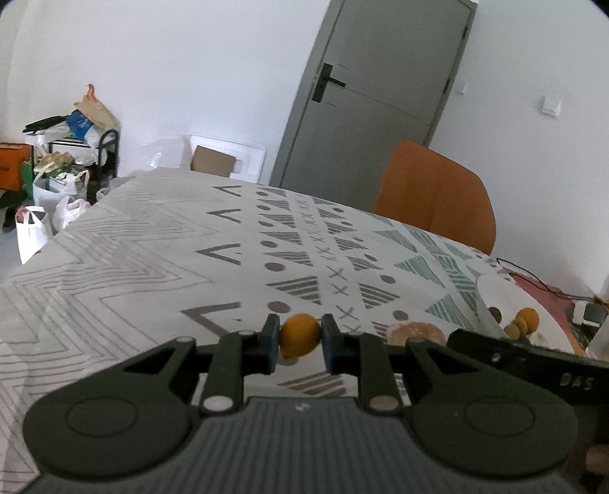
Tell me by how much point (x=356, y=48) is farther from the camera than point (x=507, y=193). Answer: approx. 28.1 cm
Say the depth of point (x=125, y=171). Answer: approx. 149.8 cm
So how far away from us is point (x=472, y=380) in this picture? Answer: approx. 6.1 cm
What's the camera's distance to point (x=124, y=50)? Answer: approx. 109.3 cm
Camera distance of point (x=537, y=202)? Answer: approx. 82.1 cm
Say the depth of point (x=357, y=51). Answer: approx. 128.2 cm
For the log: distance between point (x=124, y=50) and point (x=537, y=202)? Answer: approx. 224.3 cm
